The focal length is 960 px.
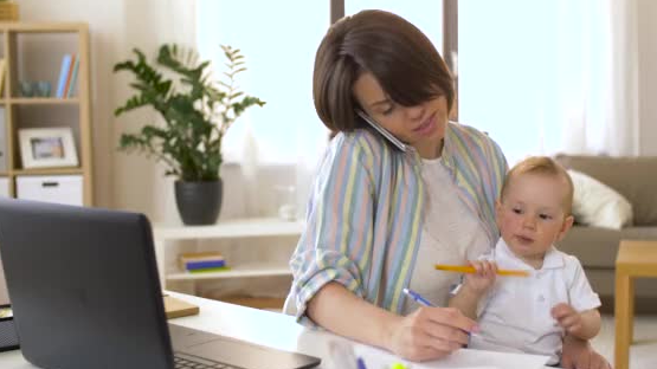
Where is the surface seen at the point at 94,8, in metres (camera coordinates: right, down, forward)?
(-1.29, -0.97, 5.31)

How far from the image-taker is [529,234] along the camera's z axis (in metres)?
1.72

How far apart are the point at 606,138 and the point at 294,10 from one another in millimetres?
1926

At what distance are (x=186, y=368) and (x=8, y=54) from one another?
399 cm

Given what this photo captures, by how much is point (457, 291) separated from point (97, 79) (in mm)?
4006

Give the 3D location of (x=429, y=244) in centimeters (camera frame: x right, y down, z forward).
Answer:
(18, 11, 173)

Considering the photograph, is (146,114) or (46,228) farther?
(146,114)

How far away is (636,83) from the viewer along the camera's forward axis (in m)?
5.47

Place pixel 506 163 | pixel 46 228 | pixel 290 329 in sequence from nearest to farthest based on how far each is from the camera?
pixel 46 228
pixel 290 329
pixel 506 163

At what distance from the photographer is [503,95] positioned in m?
5.53

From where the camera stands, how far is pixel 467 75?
560 centimetres

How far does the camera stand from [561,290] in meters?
1.69

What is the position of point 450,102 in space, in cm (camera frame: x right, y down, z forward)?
(22, -15, 176)

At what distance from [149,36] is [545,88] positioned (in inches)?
88.4

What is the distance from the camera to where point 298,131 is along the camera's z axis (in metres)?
5.46

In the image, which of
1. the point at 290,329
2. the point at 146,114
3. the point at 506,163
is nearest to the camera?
the point at 290,329

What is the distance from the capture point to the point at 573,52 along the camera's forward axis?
547 cm

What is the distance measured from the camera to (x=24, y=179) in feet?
16.1

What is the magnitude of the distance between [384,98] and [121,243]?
69cm

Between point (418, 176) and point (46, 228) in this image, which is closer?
point (46, 228)

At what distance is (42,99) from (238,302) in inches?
59.8

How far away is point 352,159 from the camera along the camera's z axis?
1.69 meters
